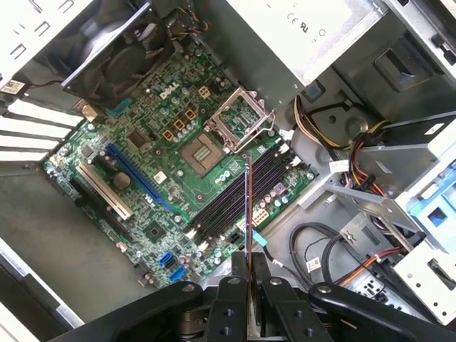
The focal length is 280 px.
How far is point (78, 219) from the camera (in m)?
0.336
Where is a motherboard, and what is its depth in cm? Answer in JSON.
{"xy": [154, 169], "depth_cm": 34.8}
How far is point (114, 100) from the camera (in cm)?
28.0
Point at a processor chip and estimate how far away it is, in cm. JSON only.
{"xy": [201, 153], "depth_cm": 34.6}
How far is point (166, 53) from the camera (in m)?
0.286
